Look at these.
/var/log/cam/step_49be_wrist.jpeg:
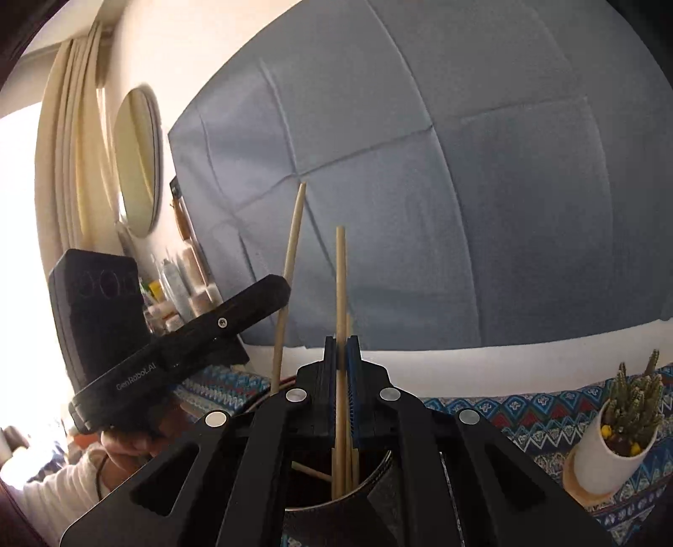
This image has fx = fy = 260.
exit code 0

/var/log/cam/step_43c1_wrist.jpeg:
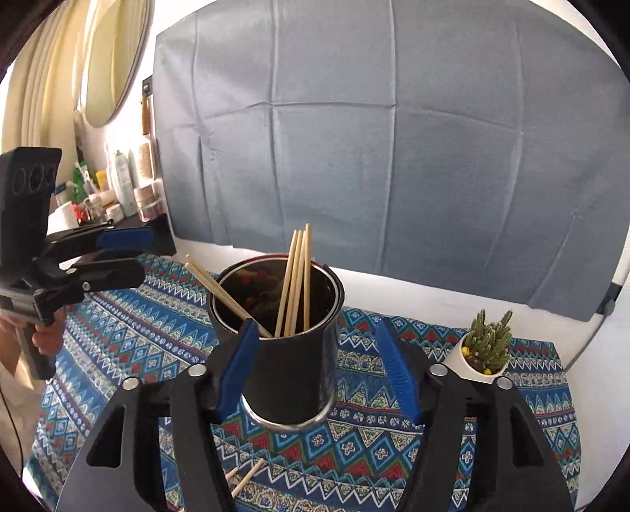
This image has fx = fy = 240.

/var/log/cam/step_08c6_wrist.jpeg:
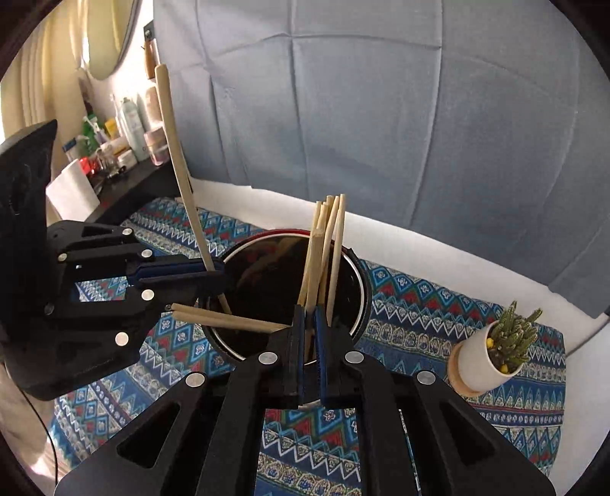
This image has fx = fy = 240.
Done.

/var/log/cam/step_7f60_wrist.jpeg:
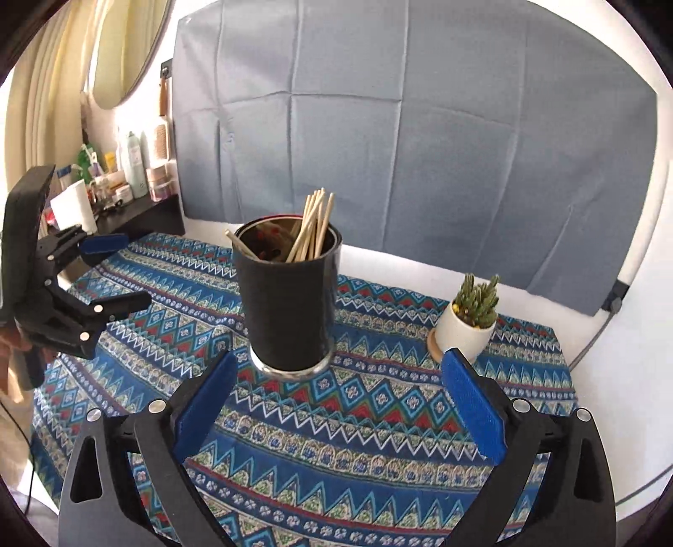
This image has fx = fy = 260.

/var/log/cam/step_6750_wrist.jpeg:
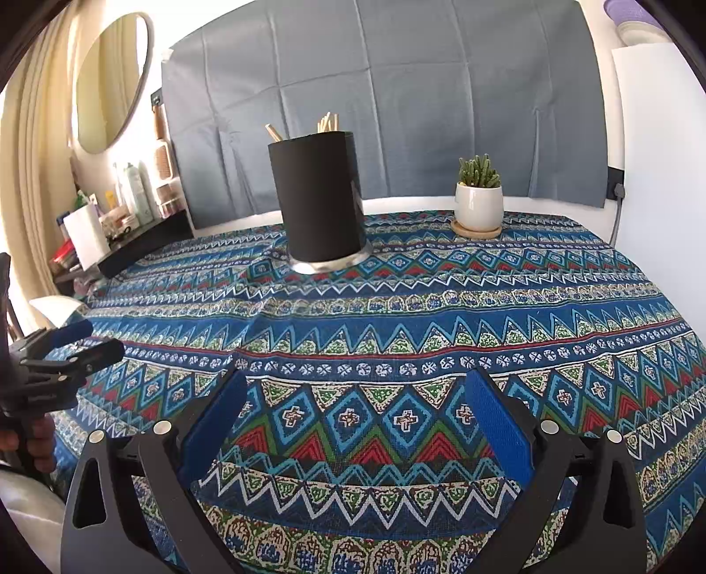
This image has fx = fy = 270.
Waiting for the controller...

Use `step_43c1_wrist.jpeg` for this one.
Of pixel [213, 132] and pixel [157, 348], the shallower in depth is pixel [157, 348].
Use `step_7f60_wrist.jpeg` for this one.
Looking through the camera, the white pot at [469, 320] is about 29.6 cm away.
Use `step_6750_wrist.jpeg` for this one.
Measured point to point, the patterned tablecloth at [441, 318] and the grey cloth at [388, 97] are 48.8 cm apart.
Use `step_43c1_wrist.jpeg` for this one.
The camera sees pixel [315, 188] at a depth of 40.7 cm.
